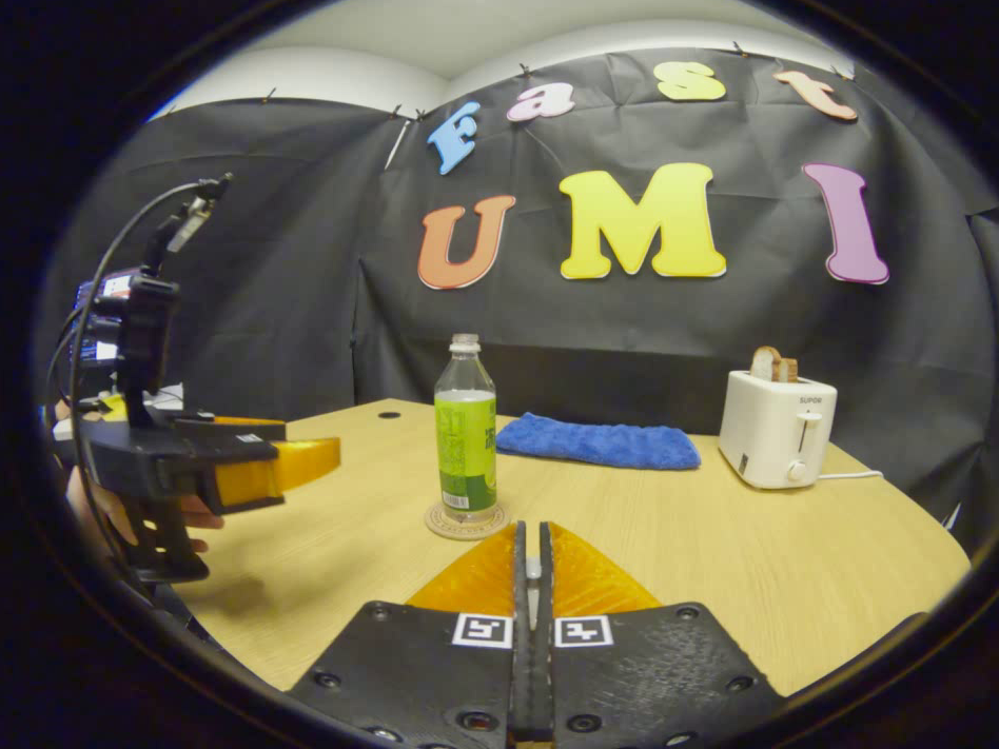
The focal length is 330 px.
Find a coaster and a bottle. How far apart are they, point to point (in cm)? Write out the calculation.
Coaster: pixel (467, 531), depth ≈ 30.5 cm
Bottle: pixel (463, 397), depth ≈ 29.3 cm
Offset across the image ≈ 15.8 cm
Depth offset = 30.5 - 29.3 = 1.2 cm
Total distance = √(offset across the image² + depth offset²) = √(15.8² + 1.2²) = 15.8 cm
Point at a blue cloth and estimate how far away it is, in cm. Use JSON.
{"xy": [603, 445], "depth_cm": 55.2}
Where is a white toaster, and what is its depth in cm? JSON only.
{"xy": [776, 413], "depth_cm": 35.4}
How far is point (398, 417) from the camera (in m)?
0.747
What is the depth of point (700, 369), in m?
0.596
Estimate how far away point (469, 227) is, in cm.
83.8
